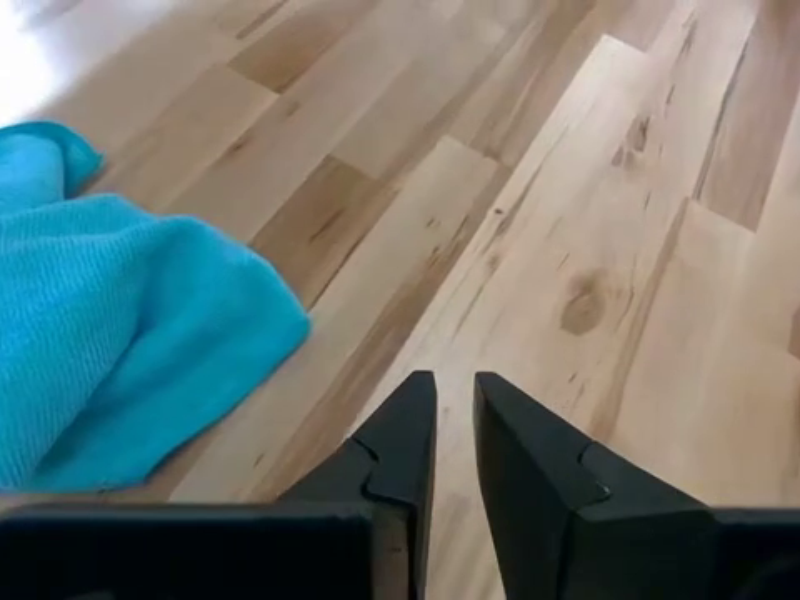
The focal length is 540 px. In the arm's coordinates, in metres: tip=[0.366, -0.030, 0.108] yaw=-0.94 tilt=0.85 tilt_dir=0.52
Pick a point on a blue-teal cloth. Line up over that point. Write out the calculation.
Blue-teal cloth: pixel (85, 324)
Spot straight below the gripper: (401, 495)
Offset right in the image ≈ -0.112 m
Offset up in the image ≈ 0.045 m
Image right, in the arm's axes = (cos(yaw), sin(yaw)) = (cos(-0.94), sin(-0.94)) = (0.590, -0.808)
Image up, in the arm's axes = (-sin(yaw), cos(yaw)) = (0.808, 0.590)
Move = offset right × image right + offset up × image up = -0.112 × (0.590, -0.808) + 0.045 × (0.808, 0.590) = (-0.030, 0.117) m
New position = tip + move = (0.366, -0.030) + (-0.030, 0.117) = (0.336, 0.087) m
Length of the move = √((-0.030)² + 0.117²) = 0.121 m
Lined up before moving (within 0.02 m)? 0.121 ≥ 0.02, so no
